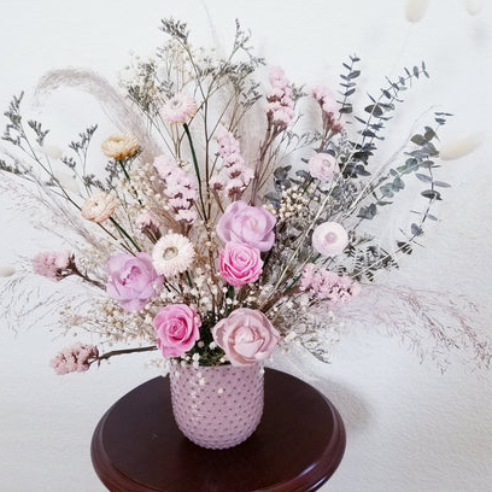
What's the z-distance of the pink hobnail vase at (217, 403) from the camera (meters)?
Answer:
0.808 meters
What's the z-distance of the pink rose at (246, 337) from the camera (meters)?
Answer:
0.723 meters
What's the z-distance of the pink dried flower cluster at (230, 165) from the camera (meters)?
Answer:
0.777 meters
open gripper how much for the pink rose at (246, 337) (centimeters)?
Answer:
6.0 centimeters
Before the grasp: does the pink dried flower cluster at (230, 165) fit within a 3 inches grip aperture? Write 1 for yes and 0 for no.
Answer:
1
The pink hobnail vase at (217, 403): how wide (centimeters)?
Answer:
8.9 centimeters
